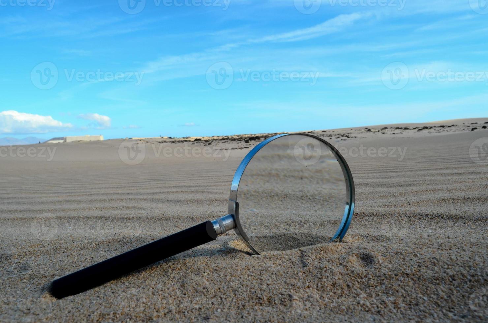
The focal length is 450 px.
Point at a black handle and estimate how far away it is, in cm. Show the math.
Pixel: (133, 260)
Edges: (50, 292), (213, 228)
Apparent size = √((213 - 50)² + (292 - 228)²) = 175 px
True size ≈ 9.8 cm
Depth = focal length · true size / apparent size = 450 · 9.8 / 175 = 25.2 cm
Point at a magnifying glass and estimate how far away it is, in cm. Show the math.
Pixel: (257, 209)
Edges: (51, 292), (349, 170)
Apparent size = √((349 - 51)² + (292 - 170)²) = 322 px
True size ≈ 20.9 cm
Depth = focal length · true size / apparent size = 450 · 20.9 / 322 = 29.2 cm
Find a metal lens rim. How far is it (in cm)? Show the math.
Pixel: (255, 152)
Edges: (230, 188), (353, 189)
Apparent size = √((353 - 230)² + (189 - 188)²) = 123 px
True size ≈ 7.9 cm
Depth = focal length · true size / apparent size = 450 · 7.9 / 123 = 28.9 cm
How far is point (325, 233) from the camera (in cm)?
29.6
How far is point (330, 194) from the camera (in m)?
0.297
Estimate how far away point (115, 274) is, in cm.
24.8
